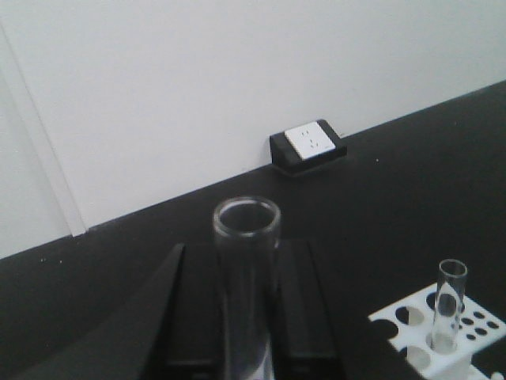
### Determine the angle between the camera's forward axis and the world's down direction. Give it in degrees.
61

